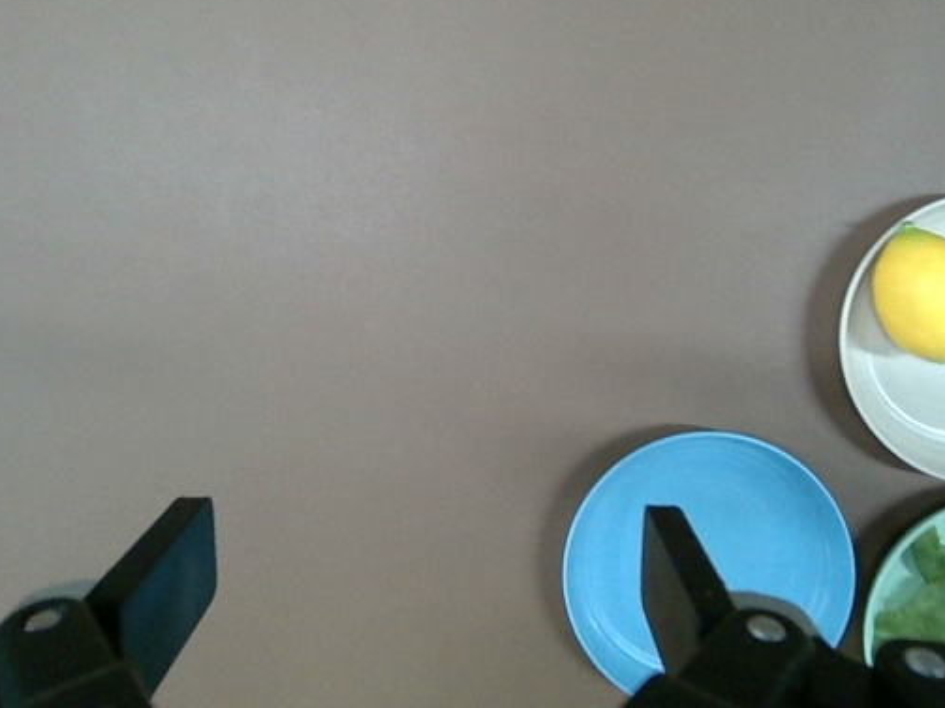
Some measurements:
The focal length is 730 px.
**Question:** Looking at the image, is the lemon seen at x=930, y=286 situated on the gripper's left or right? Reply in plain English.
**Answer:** Aligning the TCP with the lemon seen at x=930, y=286 requires a shift to the right.

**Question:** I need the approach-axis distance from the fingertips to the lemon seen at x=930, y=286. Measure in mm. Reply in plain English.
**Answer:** Along where the gripper points, the separation between its tips and the lemon seen at x=930, y=286 is 287 mm.

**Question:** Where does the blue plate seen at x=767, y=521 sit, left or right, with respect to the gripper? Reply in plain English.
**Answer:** To bring the tool in line with the blue plate seen at x=767, y=521, nudge it right.

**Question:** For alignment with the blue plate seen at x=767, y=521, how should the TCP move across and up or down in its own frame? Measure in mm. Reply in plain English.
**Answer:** The alignment correction needed for the blue plate seen at x=767, y=521 in the gripper's frame is 213 mm to the right and 145 mm down.

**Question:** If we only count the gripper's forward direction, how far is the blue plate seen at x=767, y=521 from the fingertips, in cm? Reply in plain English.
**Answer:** Counting only the direction the gripper points, the blue plate seen at x=767, y=521 is ahead of the jaw tips by 32.9 cm.

